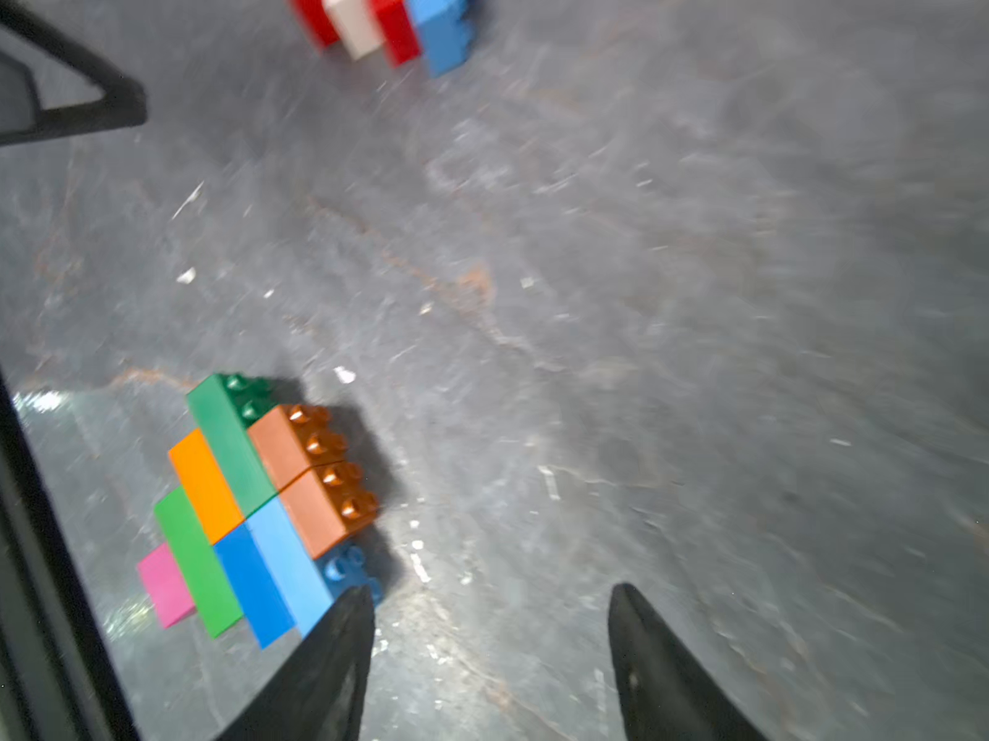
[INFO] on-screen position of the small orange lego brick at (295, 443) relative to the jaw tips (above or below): Above.
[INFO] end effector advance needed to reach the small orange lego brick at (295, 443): 4 inches.
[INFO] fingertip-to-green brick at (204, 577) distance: 6 inches.
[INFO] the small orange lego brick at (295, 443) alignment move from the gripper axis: 3 inches left / 1 inch down.
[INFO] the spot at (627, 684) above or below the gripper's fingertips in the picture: Below.
